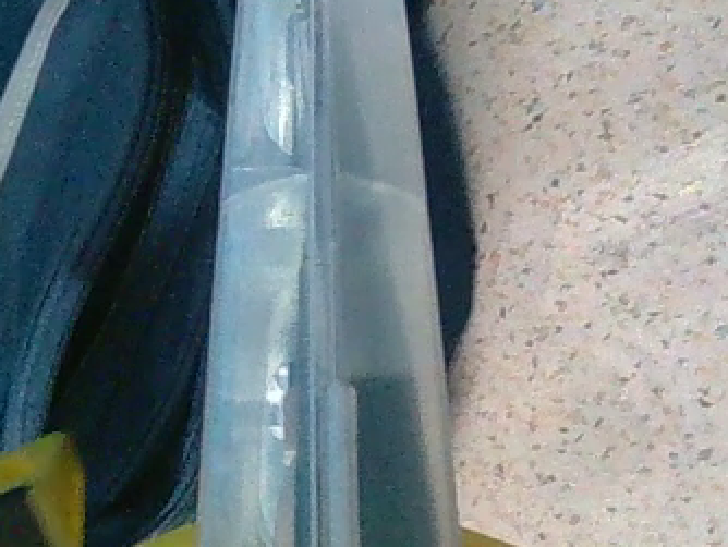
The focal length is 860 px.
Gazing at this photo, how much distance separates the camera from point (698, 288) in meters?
0.220

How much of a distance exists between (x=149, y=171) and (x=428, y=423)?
0.617ft

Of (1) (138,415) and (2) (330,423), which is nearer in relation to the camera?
(2) (330,423)

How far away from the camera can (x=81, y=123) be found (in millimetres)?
244

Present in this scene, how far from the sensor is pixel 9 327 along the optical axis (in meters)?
0.274

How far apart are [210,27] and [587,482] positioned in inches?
6.44

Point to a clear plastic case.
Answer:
[314,155]

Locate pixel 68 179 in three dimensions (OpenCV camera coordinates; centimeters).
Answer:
(-8.8, -2.8, 24.8)

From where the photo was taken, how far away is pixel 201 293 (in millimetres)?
256

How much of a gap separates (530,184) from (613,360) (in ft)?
0.184

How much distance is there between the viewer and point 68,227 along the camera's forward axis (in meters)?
0.248

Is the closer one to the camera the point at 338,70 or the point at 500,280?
the point at 338,70

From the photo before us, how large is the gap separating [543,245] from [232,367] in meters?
0.193

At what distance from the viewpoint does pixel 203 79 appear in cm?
23.2

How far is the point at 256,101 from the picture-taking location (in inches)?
3.18

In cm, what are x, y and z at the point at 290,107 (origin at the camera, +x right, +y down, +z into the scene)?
(-0.7, -1.5, 7.8)

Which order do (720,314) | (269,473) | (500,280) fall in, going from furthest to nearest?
1. (500,280)
2. (720,314)
3. (269,473)

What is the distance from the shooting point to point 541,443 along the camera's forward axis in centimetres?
24.9
